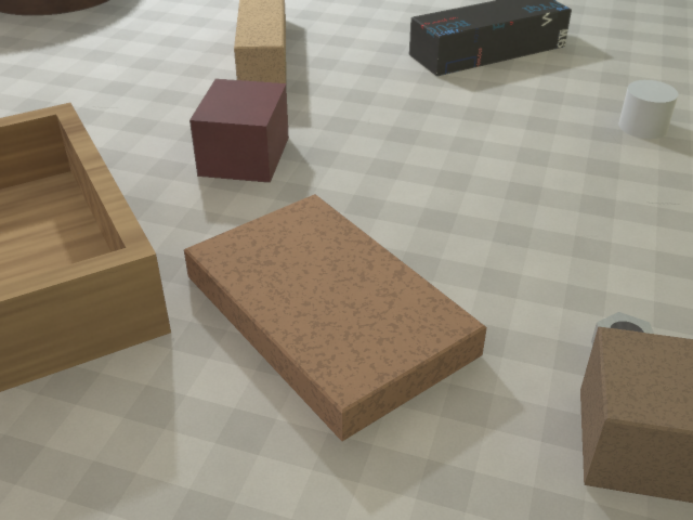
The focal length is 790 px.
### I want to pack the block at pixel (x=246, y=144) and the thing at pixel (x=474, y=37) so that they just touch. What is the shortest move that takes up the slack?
108 mm

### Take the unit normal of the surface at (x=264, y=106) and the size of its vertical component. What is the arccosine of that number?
0°

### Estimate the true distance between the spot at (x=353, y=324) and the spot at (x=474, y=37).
246 mm

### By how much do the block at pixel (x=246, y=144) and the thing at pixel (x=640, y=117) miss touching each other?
175 mm

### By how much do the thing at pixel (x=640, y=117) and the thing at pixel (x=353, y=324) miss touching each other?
175 mm

